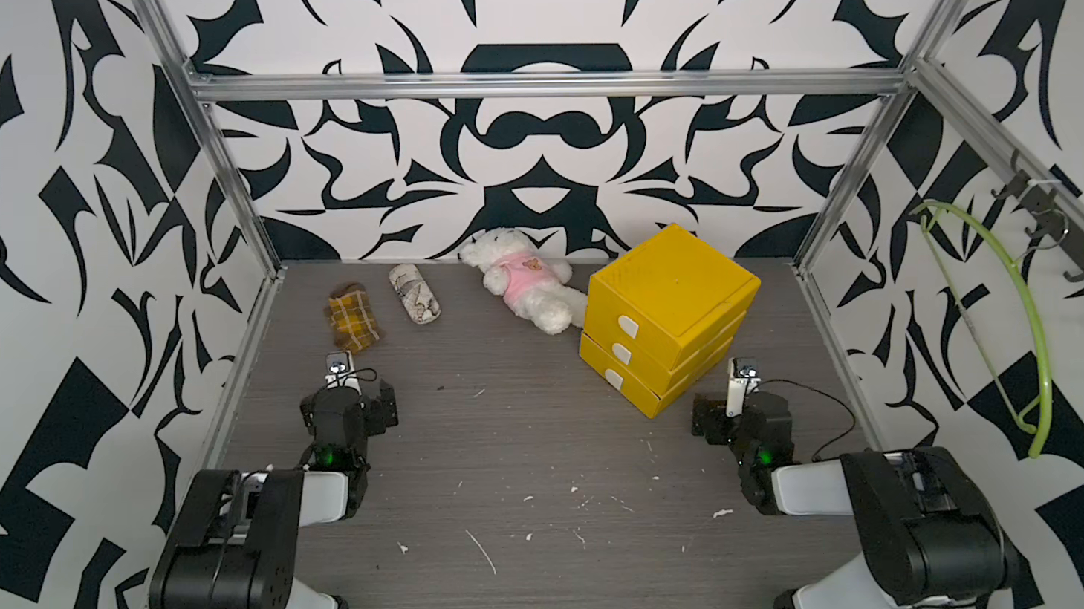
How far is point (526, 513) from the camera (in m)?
0.891
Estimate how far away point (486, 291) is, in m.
1.063
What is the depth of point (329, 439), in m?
0.725
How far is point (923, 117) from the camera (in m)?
0.884
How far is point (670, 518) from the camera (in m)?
0.886
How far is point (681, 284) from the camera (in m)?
0.897
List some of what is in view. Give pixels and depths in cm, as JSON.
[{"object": "green cable loop", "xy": [1042, 428], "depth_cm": 67.6}]
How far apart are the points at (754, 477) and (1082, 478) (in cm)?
36.4
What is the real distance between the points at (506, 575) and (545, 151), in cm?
74.0
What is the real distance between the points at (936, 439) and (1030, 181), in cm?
41.9
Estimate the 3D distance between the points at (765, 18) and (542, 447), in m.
0.776
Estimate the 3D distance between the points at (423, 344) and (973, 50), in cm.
99.2
